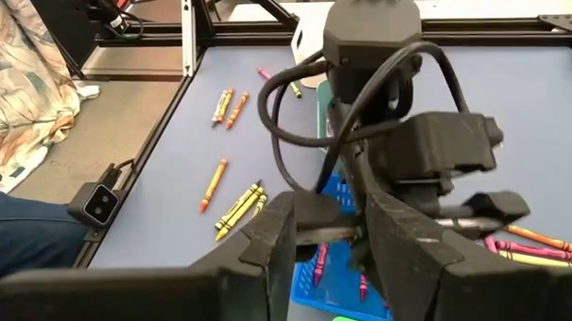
Input: does the yellow crayon located at (x=242, y=210) fall within 0.2 m of gripper tips
Reply YES or NO.
Output: NO
Input: Do you need to move left to be aligned with the blue tray located at (x=338, y=277)? Reply YES or NO.
Output: NO
Input: Is the gripper going to be short of the pink crayon located at (x=546, y=252) even after moving 0.4 m in the direction it points? Reply YES or NO.
Output: NO
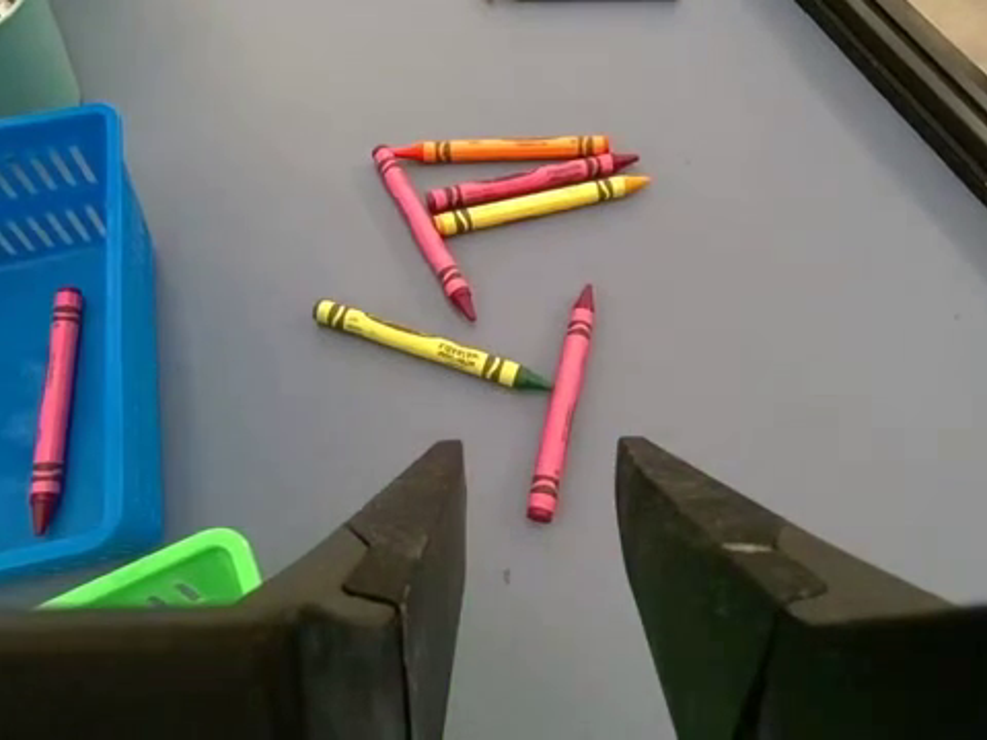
Input: does the red crayon located at (x=68, y=309) fall within 0.5 m of gripper tips
Reply YES or NO.
Output: YES
Input: Do you need to move left to be aligned with the pink crayon located at (x=543, y=496)? Reply YES or NO.
Output: NO
Input: Is the gripper going to be short of the yellow crayon located at (x=457, y=223) even after moving 0.4 m in the direction it points? Reply YES or NO.
Output: NO
